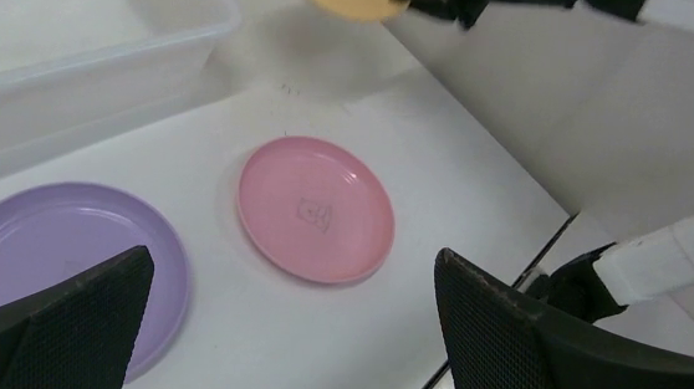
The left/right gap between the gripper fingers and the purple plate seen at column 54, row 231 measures 9 inches to the left.
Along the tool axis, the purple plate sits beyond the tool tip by 7 inches.
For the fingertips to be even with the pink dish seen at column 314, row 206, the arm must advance 11 inches.
